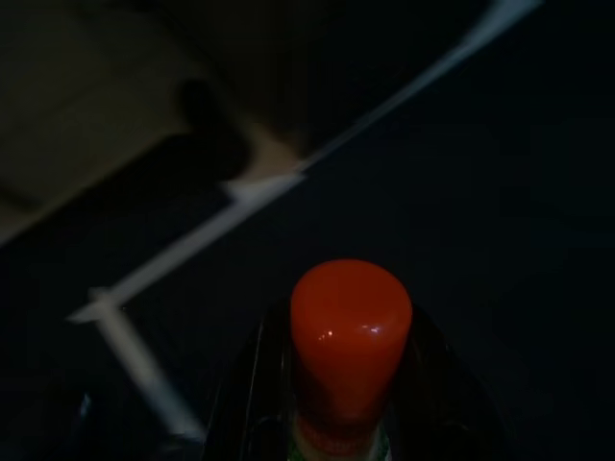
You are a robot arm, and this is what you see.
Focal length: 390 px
From the camera's viewpoint, the farther of the surface at (256,400) and the surface at (315,172) is the surface at (315,172).
The rounded red cap at (350,322) appears at a camera distance of 70 mm.
The estimated depth of the surface at (315,286) from the camera is 79 mm.
In this image, the depth of the surface at (148,27) is roughly 867 mm.
Of the surface at (446,61) and the surface at (405,312), the camera is farther from the surface at (446,61).
The actual distance between the surface at (405,312) and the rounded red cap at (350,322) is close to 12 mm.
